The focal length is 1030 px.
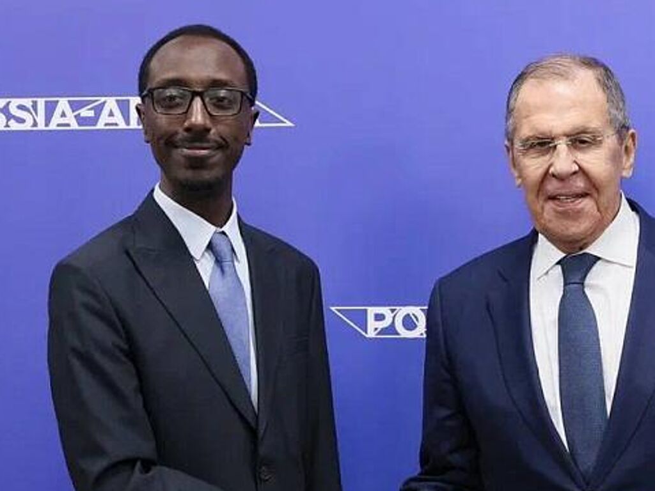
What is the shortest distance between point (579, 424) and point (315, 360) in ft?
1.49

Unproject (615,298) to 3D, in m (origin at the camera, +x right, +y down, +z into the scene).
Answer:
(0.44, 0.08, 1.54)

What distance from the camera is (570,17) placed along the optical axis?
6.66ft

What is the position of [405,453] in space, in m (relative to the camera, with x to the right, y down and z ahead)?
(0.16, 0.43, 2.13)

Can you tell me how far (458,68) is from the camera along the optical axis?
207 centimetres

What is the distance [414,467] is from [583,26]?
961mm

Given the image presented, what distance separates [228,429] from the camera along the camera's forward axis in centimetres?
152

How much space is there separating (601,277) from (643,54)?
2.11ft

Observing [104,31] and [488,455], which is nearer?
[488,455]

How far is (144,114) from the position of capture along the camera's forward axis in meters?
1.60

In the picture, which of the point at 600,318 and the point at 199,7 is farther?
the point at 199,7

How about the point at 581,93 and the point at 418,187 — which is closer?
the point at 581,93

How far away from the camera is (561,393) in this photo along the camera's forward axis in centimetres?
150

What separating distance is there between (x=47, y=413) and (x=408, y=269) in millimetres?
830

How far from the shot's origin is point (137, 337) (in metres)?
1.49

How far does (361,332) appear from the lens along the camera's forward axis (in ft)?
7.00

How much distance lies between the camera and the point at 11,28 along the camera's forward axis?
7.38 feet

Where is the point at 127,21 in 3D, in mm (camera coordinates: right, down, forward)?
(-416, -469, 2200)

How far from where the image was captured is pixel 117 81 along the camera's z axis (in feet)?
7.22

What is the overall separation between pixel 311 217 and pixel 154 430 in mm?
727

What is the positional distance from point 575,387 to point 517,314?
15 centimetres
